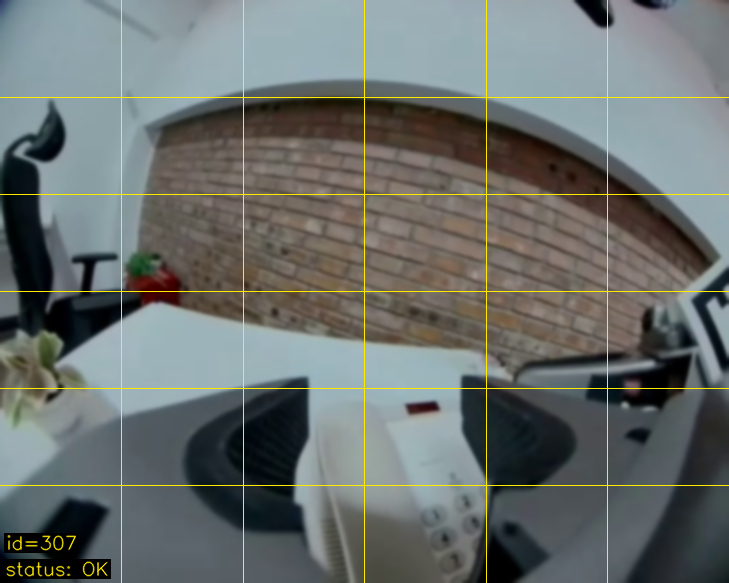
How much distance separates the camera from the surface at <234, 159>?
29.5 in
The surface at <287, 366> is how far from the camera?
12.7 in
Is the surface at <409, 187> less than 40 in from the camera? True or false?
true
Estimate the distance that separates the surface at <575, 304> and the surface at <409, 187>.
26.2 in
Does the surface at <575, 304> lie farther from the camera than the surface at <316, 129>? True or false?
false
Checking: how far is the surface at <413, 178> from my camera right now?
22.6 in
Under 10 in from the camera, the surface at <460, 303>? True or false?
false
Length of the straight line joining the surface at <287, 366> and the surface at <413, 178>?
23.4 in
